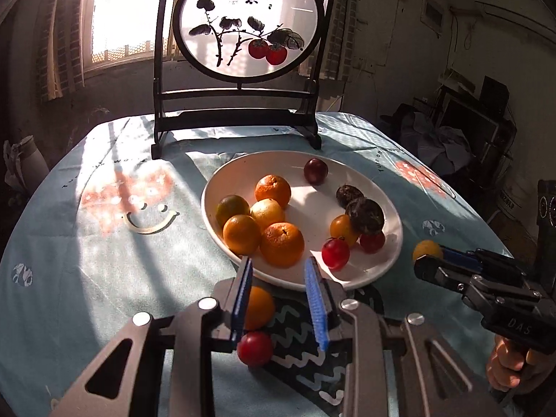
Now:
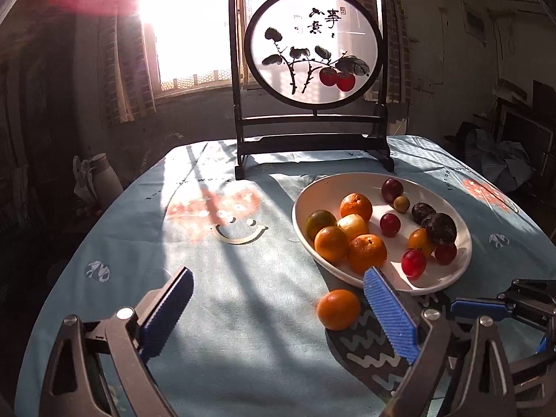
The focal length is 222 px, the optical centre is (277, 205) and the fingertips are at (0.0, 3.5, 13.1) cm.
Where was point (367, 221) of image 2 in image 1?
[284, 206]
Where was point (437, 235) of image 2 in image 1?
[362, 222]
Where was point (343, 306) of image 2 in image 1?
[258, 303]
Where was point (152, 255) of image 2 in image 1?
[68, 252]
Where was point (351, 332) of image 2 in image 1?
[268, 331]
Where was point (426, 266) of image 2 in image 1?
[350, 256]
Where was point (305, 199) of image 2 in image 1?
[218, 181]
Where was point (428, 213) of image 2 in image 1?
[354, 196]
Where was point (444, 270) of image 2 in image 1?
[371, 259]
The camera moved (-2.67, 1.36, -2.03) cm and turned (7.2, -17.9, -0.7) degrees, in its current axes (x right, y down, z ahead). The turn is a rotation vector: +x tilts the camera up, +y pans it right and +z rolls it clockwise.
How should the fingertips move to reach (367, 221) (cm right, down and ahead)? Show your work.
Same point in image 1: (284, 206)
Lens distortion: too large to triangulate
Depth ≈ 28.4 cm
Right of the camera ≈ 12.2 cm
Down from the camera ≈ 2.2 cm
Offset = (right, down, depth) - fingertips = (12.2, 2.2, 28.4) - (0.0, 3.5, 13.1) = (12.2, -1.3, 15.3) cm
Between the fingers? no
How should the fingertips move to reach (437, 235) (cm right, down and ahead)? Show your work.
Same point in image 1: (362, 222)
Lens distortion: too large to triangulate
Depth ≈ 19.7 cm
Right of the camera ≈ 17.6 cm
Down from the camera ≈ 3.2 cm
Offset = (right, down, depth) - fingertips = (17.6, 3.2, 19.7) - (0.0, 3.5, 13.1) = (17.6, -0.3, 6.6) cm
Between the fingers? no
